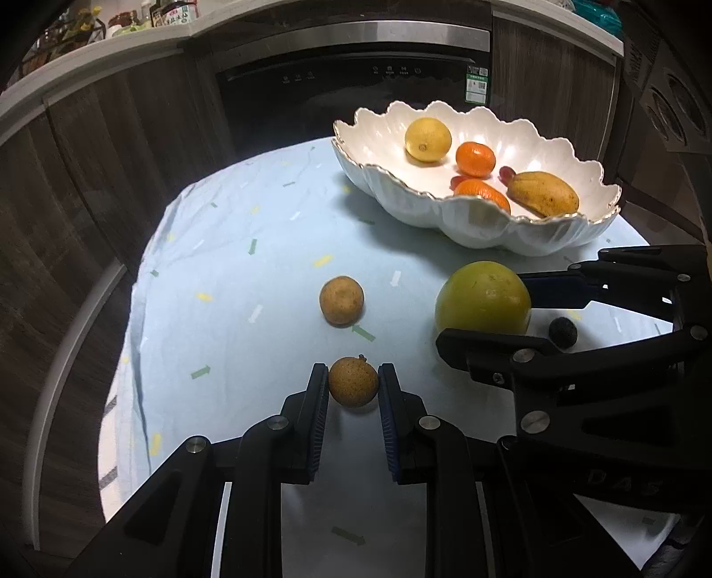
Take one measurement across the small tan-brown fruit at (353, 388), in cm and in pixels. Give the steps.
Physical span ≈ 2.2 cm
Opposite edges: (349, 357), (356, 407)
Span in the image = √((356 − 349)² + (407 − 357)²) = 50 px
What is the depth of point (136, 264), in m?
0.382
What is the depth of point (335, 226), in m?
0.221
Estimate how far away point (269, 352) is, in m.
0.150
